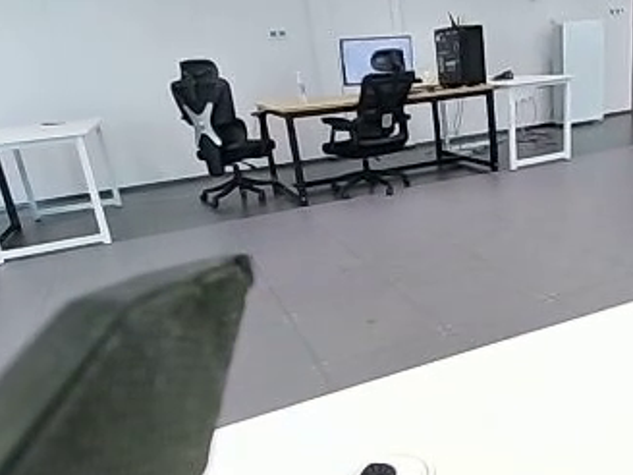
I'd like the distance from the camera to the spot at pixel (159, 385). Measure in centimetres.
Estimated at 7.6 cm.

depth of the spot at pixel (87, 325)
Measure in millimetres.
It's 70 mm away.

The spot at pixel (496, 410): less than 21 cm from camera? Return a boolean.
False

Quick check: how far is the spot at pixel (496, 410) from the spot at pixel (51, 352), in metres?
Looks like 0.416 m.

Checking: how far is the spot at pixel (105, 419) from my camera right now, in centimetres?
Somewhere near 6.6 cm.

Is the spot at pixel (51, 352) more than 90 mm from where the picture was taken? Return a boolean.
False

